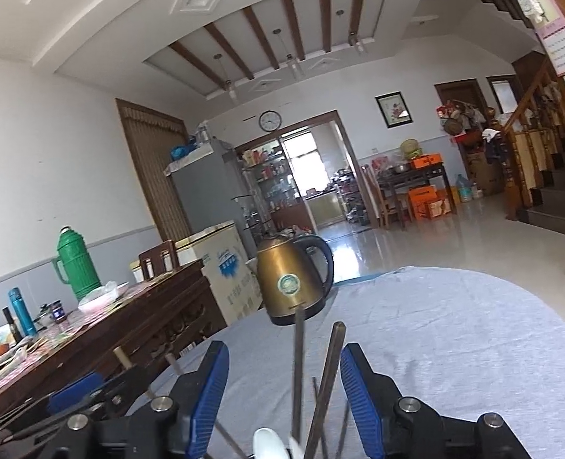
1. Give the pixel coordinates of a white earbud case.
White earbud case not found
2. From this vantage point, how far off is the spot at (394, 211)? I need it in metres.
4.30 m
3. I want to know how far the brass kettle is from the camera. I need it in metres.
0.68 m
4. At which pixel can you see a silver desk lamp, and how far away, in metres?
Silver desk lamp not visible
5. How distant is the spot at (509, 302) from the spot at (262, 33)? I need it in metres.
3.31 m
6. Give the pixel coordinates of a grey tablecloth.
(467, 340)
